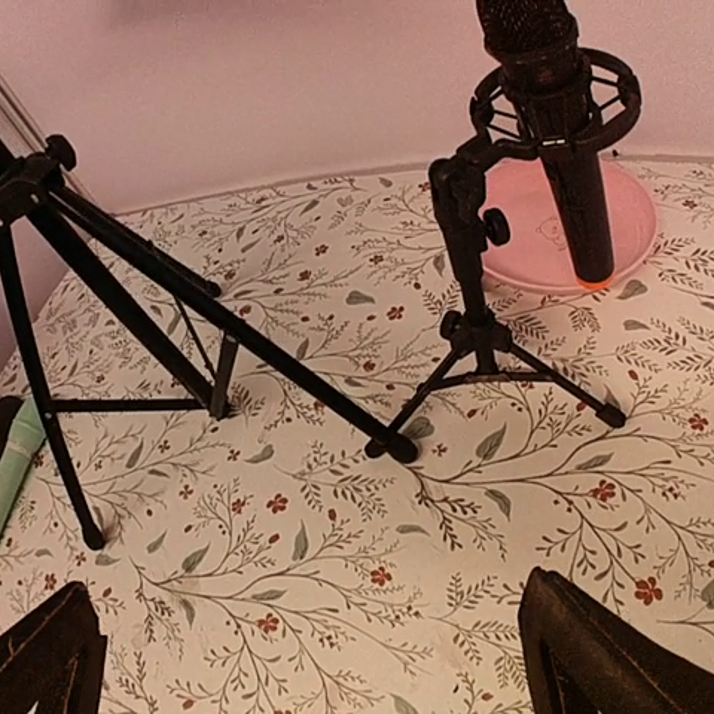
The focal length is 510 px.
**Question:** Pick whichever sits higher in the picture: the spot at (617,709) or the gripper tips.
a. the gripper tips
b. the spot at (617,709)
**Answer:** a.

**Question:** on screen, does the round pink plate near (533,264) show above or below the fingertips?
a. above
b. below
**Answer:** a.

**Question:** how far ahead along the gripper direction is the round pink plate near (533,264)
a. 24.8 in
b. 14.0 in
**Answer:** b.

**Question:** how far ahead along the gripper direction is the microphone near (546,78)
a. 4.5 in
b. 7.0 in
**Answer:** b.

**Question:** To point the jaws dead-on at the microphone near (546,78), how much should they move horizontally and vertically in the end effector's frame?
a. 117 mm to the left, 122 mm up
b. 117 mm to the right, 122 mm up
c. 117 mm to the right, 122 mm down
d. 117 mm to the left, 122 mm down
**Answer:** b.

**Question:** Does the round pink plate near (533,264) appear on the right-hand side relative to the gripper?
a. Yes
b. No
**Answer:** a.

